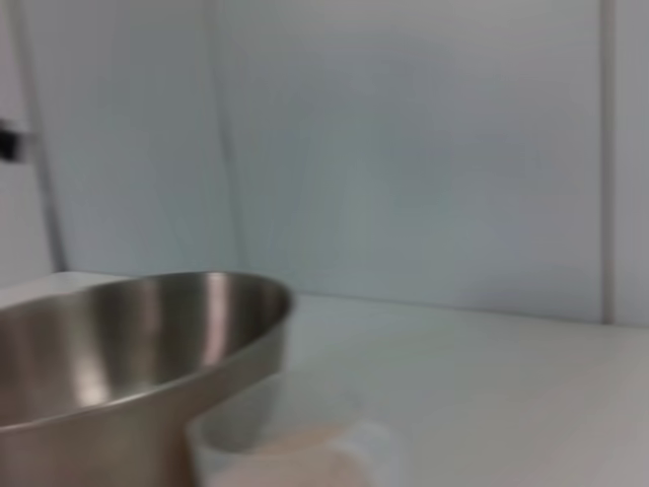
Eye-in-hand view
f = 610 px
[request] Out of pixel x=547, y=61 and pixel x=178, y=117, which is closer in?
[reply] Pixel x=547, y=61
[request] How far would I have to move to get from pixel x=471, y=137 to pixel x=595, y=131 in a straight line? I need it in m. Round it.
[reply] 0.10 m
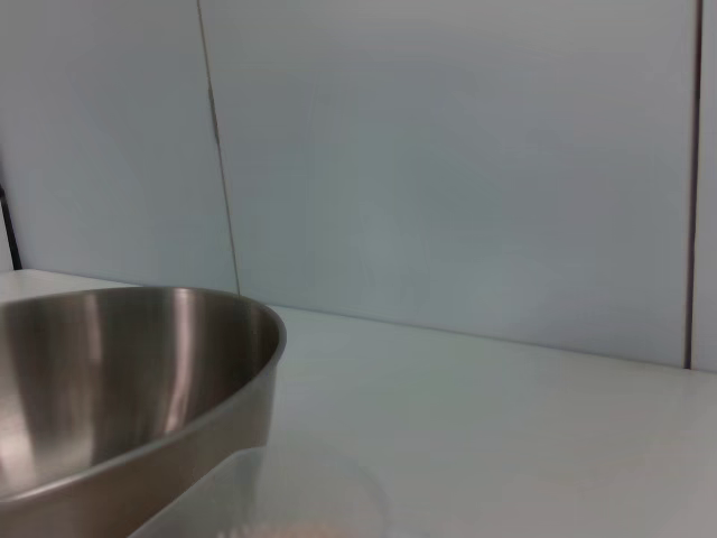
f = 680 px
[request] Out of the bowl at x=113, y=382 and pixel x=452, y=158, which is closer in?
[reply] The bowl at x=113, y=382
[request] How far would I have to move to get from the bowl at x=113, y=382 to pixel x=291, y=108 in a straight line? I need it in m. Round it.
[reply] 0.28 m
